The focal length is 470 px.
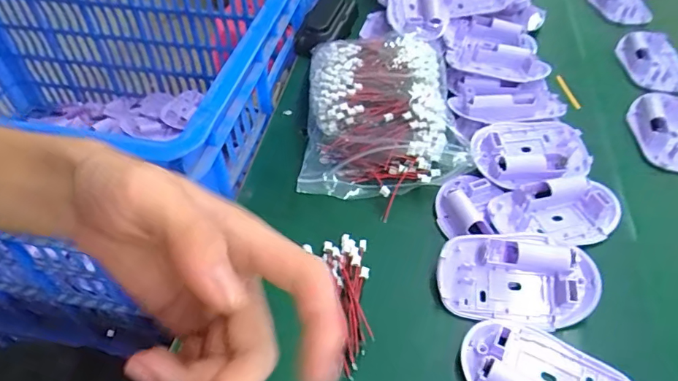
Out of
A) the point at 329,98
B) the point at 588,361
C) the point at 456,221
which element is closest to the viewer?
the point at 588,361

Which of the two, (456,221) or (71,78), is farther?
(71,78)

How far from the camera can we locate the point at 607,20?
529 mm

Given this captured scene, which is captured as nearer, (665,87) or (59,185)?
(59,185)

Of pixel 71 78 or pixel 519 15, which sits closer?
pixel 519 15

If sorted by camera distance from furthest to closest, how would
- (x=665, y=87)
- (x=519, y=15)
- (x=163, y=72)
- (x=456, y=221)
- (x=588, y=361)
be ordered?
(x=163, y=72) > (x=519, y=15) > (x=665, y=87) > (x=456, y=221) > (x=588, y=361)

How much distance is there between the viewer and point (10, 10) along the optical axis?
30.80 inches

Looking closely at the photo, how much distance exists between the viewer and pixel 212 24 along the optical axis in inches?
29.29

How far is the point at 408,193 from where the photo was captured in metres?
0.37

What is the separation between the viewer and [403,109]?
39.2cm

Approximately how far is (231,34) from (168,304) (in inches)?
24.16

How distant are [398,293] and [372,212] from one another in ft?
0.23

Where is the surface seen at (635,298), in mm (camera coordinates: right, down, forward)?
(333, 122, 529)

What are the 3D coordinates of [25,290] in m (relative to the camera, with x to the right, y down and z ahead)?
(-0.367, 0.117, 0.552)

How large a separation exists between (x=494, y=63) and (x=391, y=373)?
308mm

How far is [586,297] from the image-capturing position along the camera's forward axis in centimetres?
29.4

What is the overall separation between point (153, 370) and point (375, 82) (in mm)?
294

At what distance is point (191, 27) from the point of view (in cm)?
75.2

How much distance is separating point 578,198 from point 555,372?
0.14 m

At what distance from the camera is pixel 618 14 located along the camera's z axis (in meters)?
0.53

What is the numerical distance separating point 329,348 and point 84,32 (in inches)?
32.73

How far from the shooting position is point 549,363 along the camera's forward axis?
0.28m

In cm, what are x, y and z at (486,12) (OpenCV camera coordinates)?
(15.1, -18.2, 48.2)
